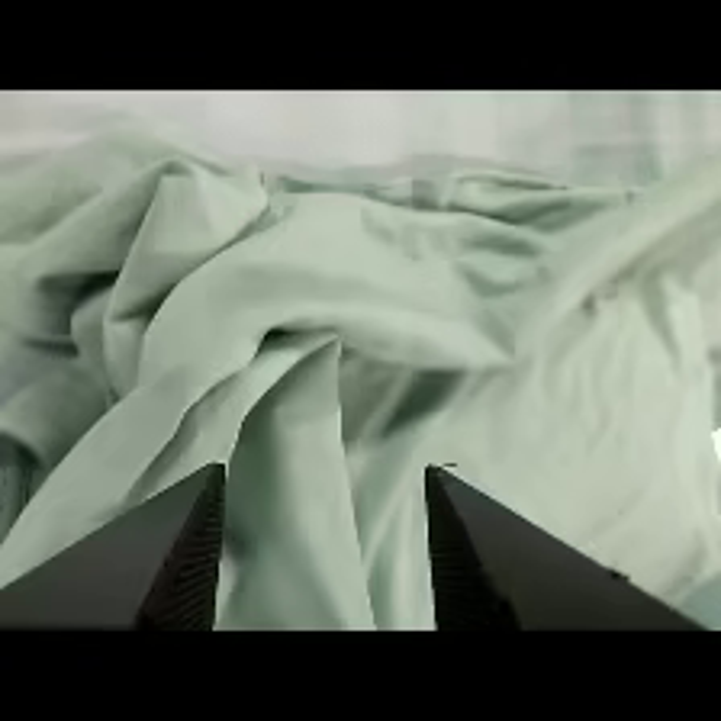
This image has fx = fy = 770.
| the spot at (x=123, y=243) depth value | 29.2 cm. |
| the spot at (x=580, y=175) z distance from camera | 50.5 cm. |
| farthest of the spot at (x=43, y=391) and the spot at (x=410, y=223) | The spot at (x=410, y=223). |
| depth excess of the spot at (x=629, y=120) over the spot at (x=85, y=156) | 25.0 cm. |
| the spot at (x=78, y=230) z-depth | 28.3 cm. |
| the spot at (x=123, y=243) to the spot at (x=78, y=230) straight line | 1.7 cm. |
